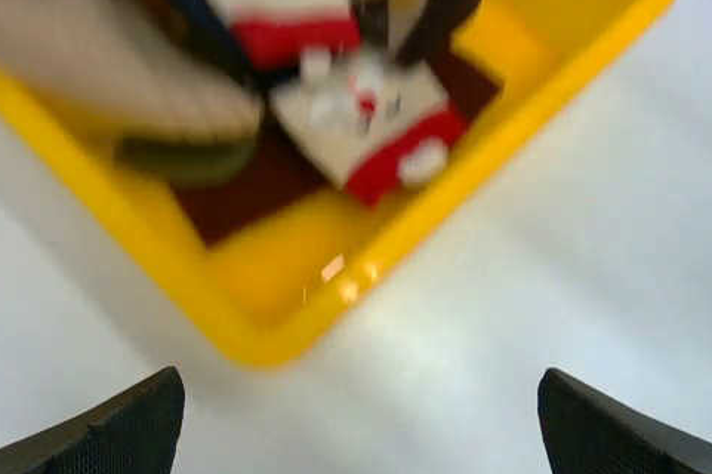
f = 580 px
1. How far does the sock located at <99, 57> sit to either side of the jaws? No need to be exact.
My estimate is 0.08 meters to the left.
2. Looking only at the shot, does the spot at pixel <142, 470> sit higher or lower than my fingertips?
In the shot, the spot at pixel <142, 470> appears lower than the fingertips.
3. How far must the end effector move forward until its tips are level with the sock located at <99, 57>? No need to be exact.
0.09 meters.
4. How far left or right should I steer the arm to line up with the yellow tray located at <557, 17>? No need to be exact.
Around 0.10 meters to the right.
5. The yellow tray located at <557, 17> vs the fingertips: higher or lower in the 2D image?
In the 2D image, the yellow tray located at <557, 17> appears higher than the fingertips.
